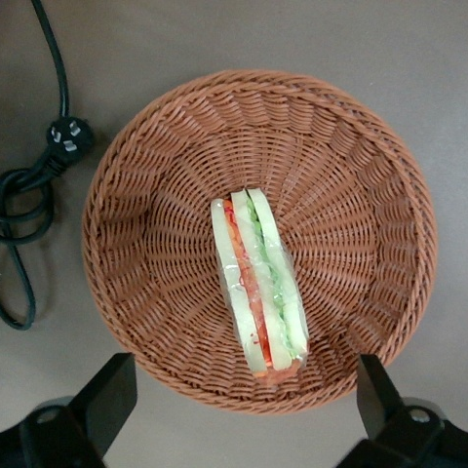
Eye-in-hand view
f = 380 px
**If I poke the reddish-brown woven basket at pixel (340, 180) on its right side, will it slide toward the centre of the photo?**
yes

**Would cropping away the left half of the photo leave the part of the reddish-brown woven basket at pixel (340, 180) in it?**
yes

